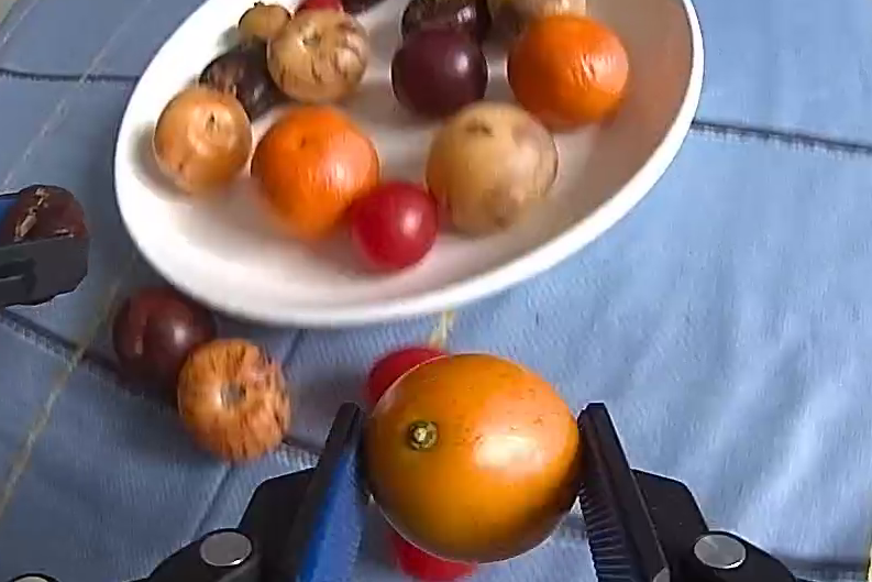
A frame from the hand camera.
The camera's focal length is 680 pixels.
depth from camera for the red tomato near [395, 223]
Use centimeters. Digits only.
22.3

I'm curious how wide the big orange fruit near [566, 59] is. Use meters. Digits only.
0.045

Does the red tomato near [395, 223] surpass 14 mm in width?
yep

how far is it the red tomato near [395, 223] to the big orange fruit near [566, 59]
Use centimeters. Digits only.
8.6

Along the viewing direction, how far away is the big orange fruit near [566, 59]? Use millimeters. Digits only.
237

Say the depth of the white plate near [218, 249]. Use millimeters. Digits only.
259

